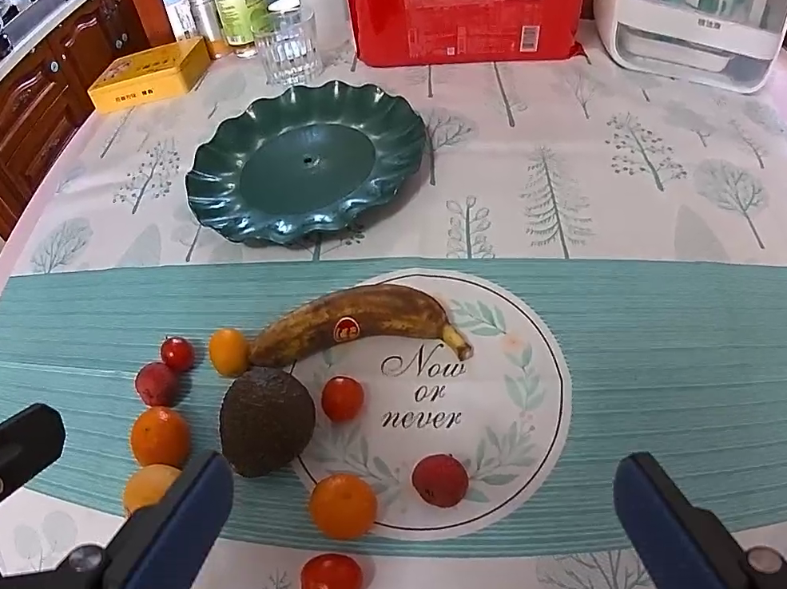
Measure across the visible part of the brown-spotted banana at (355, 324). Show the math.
Physical size ~ 13.0 cm
Edge pixels: (265, 328), (448, 321)
Size in pixels = sqrt((448 - 265)**2 + (328 - 321)**2) = 183 px
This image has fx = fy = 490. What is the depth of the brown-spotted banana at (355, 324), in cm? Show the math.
Depth = focal length * physical size / size in pixels = 490 * 13.0 / 183 = 34.8 cm
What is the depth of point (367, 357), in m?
0.35
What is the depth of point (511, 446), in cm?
31.0
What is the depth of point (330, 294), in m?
0.35
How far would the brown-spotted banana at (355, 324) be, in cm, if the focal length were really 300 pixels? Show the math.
Depth = focal length * physical size / size in pixels = 300 * 13.0 / 183 = 21.3 cm
